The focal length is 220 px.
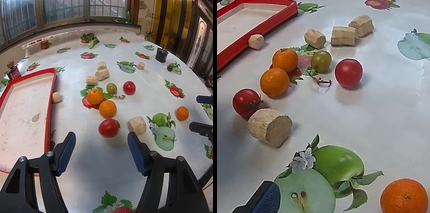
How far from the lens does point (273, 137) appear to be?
8.01 inches

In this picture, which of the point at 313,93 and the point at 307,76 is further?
the point at 307,76

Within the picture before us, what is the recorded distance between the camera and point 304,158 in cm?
20.2

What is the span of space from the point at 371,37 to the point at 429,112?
16.6 centimetres

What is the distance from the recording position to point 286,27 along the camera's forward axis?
38.4 centimetres

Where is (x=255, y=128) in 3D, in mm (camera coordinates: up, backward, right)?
(-19, -200, -65)

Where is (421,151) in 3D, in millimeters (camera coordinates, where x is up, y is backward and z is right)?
(-43, -188, 91)

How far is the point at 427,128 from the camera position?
0.204m

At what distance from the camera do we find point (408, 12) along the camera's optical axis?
383 millimetres

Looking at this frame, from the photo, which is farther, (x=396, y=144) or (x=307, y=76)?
(x=307, y=76)

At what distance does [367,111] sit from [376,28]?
186 millimetres

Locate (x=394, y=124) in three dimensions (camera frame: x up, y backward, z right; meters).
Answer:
(-0.018, -0.213, 0.071)

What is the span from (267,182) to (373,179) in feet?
0.347

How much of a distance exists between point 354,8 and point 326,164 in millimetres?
331

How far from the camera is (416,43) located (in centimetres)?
30.8

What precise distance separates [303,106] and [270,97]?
47 mm

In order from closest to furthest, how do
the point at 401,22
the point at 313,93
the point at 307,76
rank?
the point at 313,93
the point at 307,76
the point at 401,22

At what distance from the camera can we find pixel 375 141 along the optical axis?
20.3 centimetres

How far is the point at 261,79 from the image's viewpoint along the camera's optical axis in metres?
0.253

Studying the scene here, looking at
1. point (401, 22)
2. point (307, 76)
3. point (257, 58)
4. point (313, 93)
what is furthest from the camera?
point (401, 22)

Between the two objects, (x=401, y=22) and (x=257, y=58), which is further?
(x=401, y=22)

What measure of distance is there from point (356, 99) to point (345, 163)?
8.0cm

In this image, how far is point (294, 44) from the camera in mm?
337
